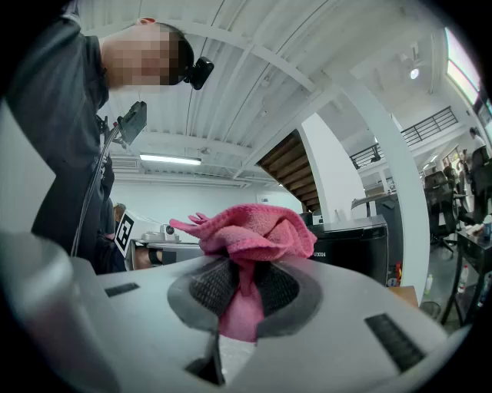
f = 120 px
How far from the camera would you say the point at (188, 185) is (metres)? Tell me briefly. I'd estimate 3.23 meters.
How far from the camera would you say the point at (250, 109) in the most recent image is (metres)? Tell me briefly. That's 1.55 meters.
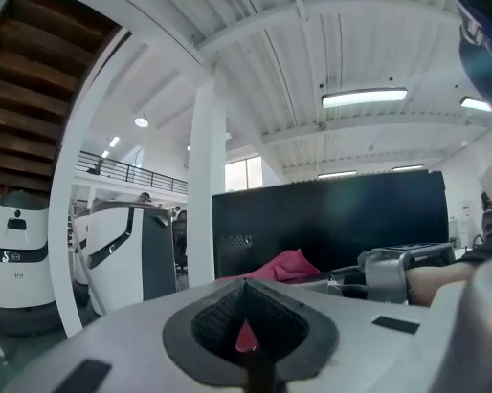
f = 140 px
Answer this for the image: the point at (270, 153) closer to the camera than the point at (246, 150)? yes
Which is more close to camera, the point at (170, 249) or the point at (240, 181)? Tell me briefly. The point at (170, 249) is the nearer one.
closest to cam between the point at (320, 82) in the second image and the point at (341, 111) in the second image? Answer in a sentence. The point at (320, 82) in the second image is closer to the camera.
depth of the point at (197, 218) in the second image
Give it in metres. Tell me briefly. It's about 1.04 meters away.
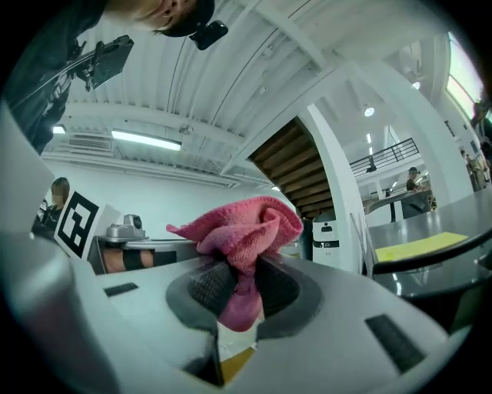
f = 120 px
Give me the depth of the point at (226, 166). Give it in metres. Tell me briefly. The camera is 2.52 meters from the point at (226, 166).
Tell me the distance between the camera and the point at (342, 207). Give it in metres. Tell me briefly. It's 0.83 meters away.
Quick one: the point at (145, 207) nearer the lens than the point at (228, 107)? no
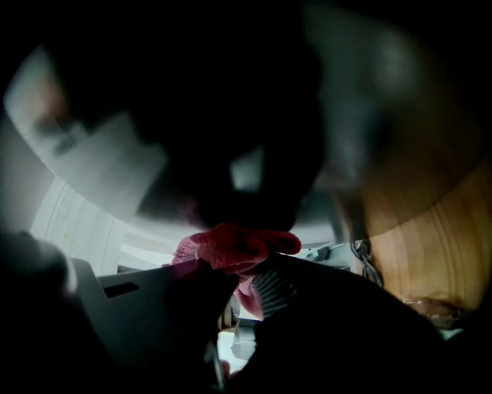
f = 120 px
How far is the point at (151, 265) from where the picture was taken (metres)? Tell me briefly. Somewhere near 0.81 meters.
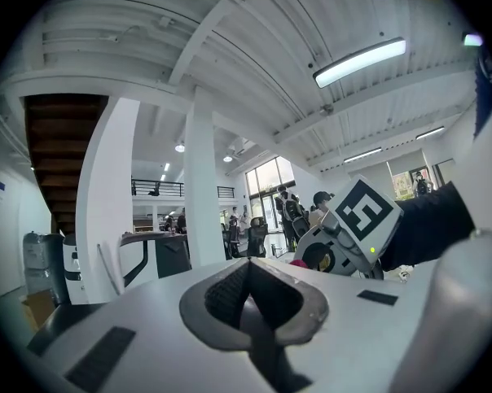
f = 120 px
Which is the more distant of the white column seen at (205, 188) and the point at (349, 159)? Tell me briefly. The point at (349, 159), it's more distant.
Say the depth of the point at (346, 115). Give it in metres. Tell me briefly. I'd estimate 1.68 meters.
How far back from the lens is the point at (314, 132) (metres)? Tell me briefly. It's 2.20 meters away.
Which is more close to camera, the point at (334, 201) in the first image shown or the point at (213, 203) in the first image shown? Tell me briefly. It's the point at (334, 201) in the first image shown.
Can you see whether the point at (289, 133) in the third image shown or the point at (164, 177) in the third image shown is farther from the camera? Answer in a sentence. The point at (164, 177) in the third image shown is further.
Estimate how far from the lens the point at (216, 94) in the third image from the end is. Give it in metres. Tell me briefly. About 1.24 meters.
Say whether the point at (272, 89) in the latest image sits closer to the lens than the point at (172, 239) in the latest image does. no
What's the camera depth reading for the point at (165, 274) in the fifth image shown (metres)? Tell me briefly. About 0.91 meters.
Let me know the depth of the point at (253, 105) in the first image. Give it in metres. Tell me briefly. Around 1.49 meters.
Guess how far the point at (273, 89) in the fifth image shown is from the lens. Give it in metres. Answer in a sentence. The camera is 1.28 meters from the point at (273, 89) in the fifth image shown.
